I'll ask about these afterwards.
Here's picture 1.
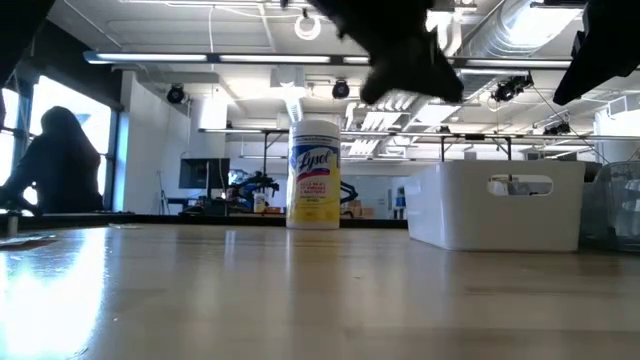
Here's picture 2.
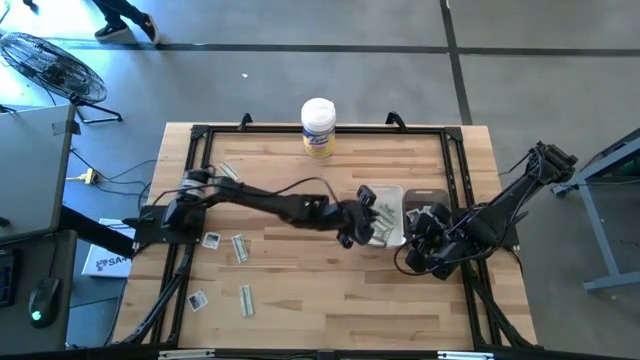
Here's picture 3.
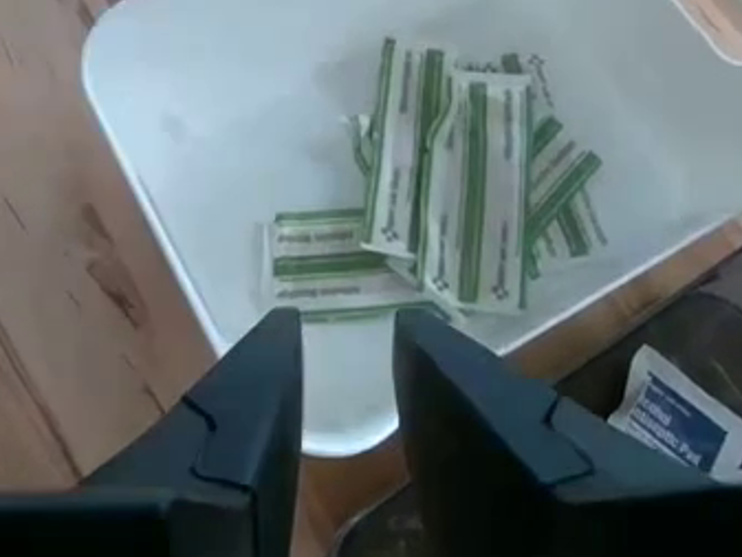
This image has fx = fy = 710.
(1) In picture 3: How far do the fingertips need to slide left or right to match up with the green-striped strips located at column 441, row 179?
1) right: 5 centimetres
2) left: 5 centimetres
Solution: 1)
